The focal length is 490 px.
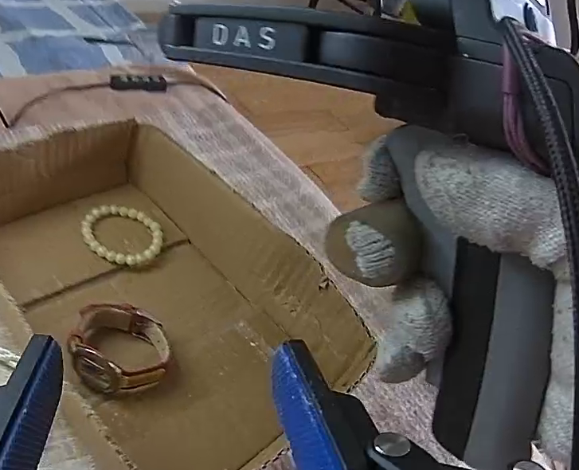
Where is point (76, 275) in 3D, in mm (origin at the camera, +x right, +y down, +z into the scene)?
(-143, 28, 309)

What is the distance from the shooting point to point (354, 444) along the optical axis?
83 mm

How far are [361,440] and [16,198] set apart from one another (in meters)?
0.318

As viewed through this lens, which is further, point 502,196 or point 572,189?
point 502,196

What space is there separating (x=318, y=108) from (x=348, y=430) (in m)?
1.440

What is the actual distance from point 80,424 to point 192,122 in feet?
1.206

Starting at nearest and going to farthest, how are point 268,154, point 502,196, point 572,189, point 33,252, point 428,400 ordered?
point 572,189
point 502,196
point 33,252
point 428,400
point 268,154

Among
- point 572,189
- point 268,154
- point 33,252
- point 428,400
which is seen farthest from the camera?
point 268,154

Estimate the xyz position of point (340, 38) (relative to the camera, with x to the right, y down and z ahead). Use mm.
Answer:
(15, -48, 116)

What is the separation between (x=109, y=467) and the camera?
0.693ft

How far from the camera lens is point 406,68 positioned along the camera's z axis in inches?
4.43

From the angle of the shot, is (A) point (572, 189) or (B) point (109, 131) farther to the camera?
(B) point (109, 131)

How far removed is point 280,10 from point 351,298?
303 millimetres

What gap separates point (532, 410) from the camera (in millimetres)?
131

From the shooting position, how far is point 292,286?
0.336 meters

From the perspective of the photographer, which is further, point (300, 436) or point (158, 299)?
point (158, 299)

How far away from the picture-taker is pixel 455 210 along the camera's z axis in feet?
0.410

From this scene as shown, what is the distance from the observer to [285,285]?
13.31 inches

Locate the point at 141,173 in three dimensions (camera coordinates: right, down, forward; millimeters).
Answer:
(-121, -51, 388)

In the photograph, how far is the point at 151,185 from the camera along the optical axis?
386 mm

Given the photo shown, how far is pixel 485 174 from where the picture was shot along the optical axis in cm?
11.5

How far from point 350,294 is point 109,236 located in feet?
0.647

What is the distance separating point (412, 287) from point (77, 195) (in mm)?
293
